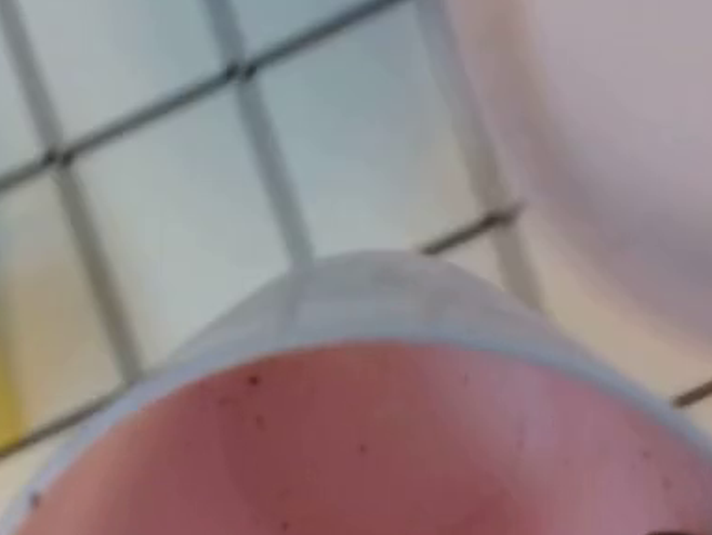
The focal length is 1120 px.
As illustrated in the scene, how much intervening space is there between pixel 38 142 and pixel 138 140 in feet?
0.069

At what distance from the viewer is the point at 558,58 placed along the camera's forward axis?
0.244 metres

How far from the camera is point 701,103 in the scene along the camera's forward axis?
245 millimetres

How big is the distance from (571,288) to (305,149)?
0.062 m

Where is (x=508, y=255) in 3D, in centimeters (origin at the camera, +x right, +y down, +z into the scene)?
(3.2, -0.2, 23.8)

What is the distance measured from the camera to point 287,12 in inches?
9.33

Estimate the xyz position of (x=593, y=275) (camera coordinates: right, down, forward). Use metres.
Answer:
(0.049, 0.002, 0.238)

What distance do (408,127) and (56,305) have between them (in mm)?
83

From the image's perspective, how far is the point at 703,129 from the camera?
24.5 cm

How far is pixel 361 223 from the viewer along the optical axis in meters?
0.236

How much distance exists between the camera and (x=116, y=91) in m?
0.234

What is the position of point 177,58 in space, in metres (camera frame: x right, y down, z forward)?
(-0.037, -0.044, 0.234)

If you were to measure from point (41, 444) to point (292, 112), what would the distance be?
0.294ft

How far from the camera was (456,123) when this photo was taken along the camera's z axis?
23.9 cm

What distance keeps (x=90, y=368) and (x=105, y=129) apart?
5.1 cm

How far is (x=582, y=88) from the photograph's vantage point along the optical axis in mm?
244

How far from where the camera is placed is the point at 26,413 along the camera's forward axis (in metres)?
0.234
